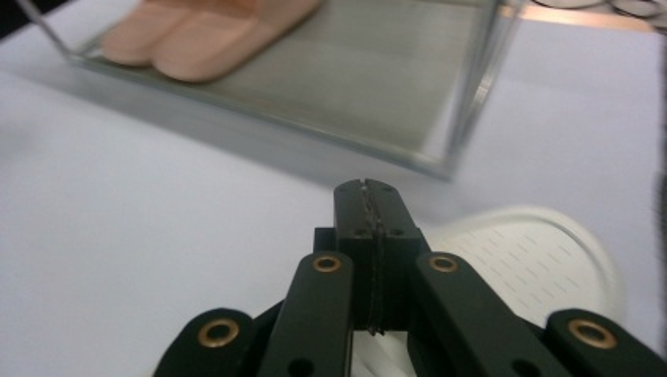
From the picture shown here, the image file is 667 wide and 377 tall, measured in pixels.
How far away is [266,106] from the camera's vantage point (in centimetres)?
33.0

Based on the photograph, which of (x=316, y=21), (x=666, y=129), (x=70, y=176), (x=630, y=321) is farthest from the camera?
(x=316, y=21)

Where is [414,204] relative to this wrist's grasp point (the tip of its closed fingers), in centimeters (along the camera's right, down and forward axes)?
(5.0, 0.6, 13.6)

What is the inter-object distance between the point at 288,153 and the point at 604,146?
0.25 meters

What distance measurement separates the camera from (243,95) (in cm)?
34.4

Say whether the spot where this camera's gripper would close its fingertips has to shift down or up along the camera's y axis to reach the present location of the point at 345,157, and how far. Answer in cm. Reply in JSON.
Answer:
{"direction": "up", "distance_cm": 3.1}

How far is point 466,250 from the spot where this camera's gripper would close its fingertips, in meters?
0.07

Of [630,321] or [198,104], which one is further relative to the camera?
[198,104]

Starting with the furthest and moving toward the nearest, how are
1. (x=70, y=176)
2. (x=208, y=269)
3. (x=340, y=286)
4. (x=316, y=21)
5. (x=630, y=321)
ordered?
(x=316, y=21)
(x=70, y=176)
(x=208, y=269)
(x=630, y=321)
(x=340, y=286)

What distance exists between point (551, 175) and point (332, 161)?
164 millimetres

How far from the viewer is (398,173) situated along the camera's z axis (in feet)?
0.87

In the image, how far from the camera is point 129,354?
211mm

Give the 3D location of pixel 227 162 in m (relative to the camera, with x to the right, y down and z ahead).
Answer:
(-0.092, -0.022, 0.296)

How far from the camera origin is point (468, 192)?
24.9 cm

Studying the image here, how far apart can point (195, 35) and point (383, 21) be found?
0.21 metres

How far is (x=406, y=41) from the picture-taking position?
363mm

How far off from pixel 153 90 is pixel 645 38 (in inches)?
19.50

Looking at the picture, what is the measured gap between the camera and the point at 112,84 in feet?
1.28

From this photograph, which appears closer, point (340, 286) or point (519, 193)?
point (340, 286)

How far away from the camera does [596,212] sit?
22.6 cm

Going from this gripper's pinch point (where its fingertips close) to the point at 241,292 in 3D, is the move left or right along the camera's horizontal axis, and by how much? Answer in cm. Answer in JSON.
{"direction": "left", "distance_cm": 6.9}

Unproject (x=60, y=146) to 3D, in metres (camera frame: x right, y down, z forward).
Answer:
(-0.270, -0.041, 0.336)

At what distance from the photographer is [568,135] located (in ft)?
0.88

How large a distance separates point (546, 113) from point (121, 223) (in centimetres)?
35.8

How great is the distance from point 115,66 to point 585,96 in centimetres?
48.7

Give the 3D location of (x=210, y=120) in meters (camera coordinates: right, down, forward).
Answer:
(-0.119, -0.066, 0.331)

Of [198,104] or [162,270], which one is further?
[198,104]
